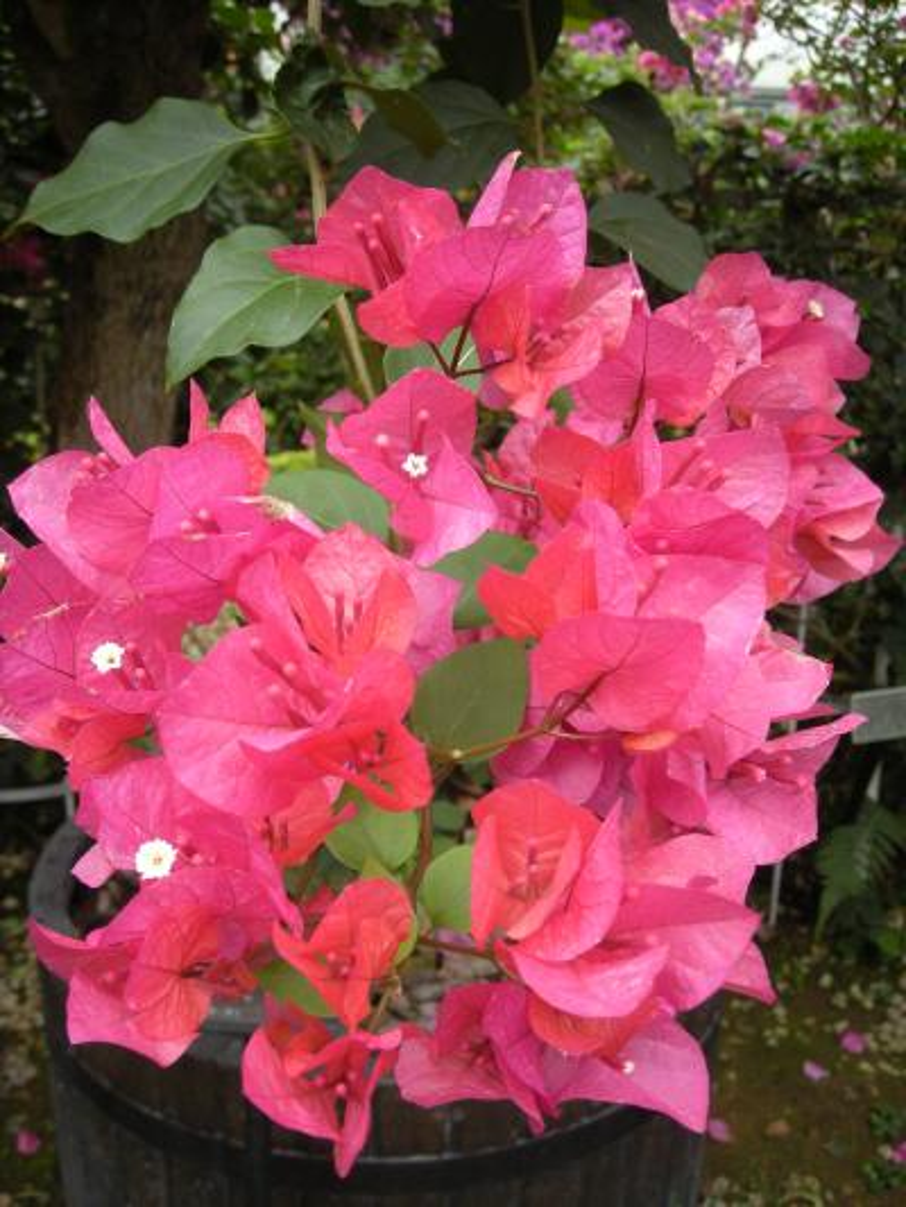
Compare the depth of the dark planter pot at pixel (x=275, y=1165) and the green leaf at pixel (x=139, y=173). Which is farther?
the dark planter pot
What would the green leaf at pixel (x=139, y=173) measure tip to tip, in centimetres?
12.6 cm
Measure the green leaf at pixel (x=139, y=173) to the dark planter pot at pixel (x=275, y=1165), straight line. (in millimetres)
599 mm
